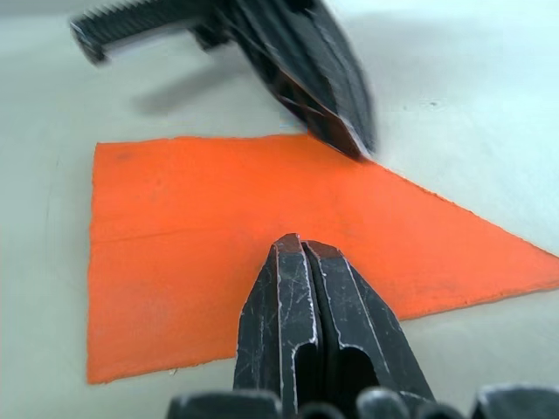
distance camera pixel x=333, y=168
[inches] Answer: 4.9 in
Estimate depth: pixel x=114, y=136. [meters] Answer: 0.133 m
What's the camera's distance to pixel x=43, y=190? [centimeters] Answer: 11.8 cm
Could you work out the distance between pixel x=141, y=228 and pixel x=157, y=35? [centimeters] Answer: 7.2 cm
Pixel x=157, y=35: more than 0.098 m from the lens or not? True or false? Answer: true
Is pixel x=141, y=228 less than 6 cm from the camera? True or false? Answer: false
